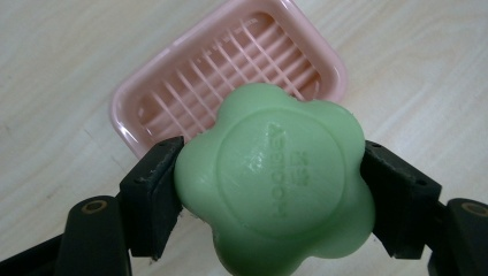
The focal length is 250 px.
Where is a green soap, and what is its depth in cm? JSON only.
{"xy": [269, 182], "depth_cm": 7.0}
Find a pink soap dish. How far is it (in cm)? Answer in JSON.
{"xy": [257, 43], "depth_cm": 15.7}
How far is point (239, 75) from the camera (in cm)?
15.7
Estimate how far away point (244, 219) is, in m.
0.070
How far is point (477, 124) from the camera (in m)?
0.173
